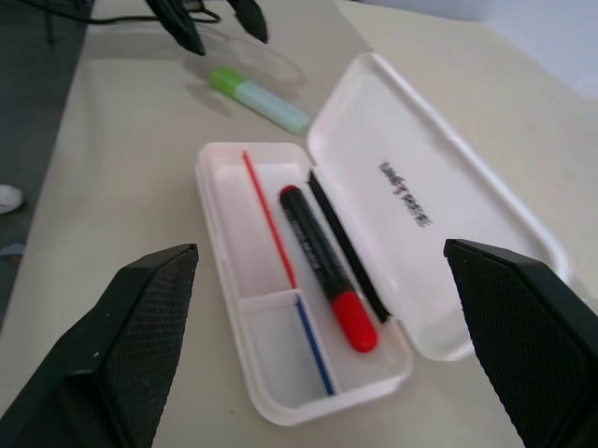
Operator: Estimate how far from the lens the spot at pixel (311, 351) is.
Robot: roughly 21 centimetres
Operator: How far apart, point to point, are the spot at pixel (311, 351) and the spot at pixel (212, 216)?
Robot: roughly 11 centimetres
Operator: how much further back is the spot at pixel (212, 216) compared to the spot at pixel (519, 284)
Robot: roughly 18 centimetres
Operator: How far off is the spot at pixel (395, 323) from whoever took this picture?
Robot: roughly 23 centimetres
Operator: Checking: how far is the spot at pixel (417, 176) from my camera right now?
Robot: roughly 22 centimetres
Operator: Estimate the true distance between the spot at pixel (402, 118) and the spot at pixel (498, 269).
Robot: roughly 18 centimetres
